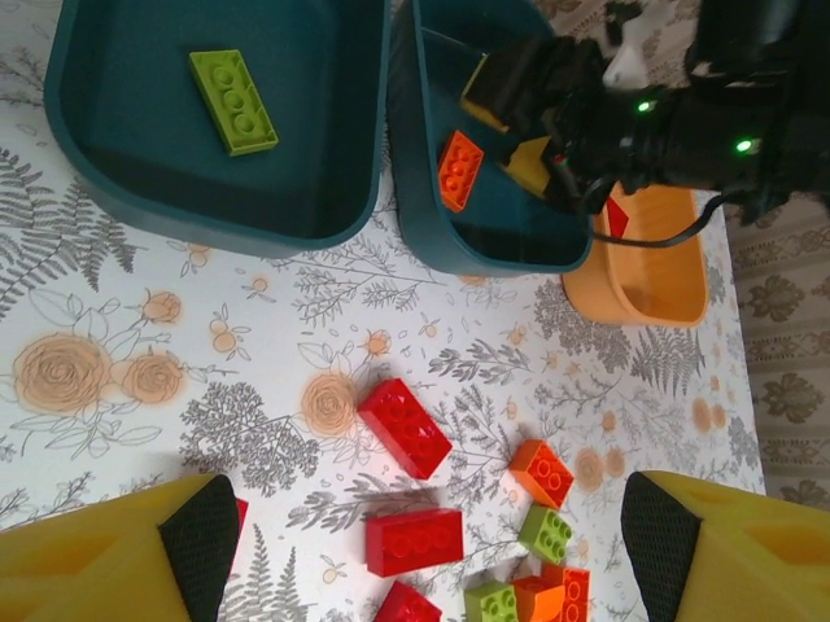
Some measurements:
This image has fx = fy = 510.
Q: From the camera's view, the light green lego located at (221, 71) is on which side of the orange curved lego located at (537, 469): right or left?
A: Left.
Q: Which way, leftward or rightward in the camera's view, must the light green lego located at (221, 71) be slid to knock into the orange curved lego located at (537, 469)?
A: Rightward.
